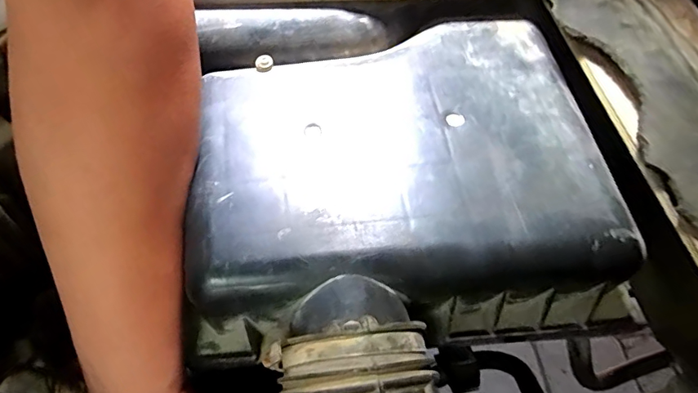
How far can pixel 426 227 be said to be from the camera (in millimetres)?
241

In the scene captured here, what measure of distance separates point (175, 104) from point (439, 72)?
15.6cm

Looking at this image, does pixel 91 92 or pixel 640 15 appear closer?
pixel 91 92

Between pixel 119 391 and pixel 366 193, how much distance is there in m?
0.17

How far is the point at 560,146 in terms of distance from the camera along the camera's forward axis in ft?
0.90

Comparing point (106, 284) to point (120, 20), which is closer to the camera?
point (120, 20)

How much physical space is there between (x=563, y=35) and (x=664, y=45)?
0.156 feet

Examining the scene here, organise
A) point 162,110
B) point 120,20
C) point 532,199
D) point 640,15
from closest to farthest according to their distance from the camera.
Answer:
1. point 120,20
2. point 162,110
3. point 532,199
4. point 640,15

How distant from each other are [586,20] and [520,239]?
136mm

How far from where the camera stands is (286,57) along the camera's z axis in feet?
0.94

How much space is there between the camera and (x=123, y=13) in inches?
7.37

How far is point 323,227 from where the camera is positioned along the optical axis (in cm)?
23.6

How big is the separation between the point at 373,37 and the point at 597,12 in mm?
123

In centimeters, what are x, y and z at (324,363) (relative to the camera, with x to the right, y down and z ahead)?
(-1.2, 7.3, 20.9)

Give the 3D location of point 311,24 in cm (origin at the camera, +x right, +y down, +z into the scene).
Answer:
(-2.4, -10.5, 28.8)

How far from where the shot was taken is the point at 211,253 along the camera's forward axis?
22.6cm

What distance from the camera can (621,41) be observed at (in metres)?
0.28

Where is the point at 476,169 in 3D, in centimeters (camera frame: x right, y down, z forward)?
(6.4, -1.4, 26.0)

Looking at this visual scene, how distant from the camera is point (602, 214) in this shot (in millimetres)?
255

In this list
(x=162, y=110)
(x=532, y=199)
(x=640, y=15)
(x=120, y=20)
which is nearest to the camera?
(x=120, y=20)

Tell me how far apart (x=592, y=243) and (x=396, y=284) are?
0.10 meters

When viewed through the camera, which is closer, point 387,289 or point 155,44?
point 155,44

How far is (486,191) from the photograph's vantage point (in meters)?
0.25
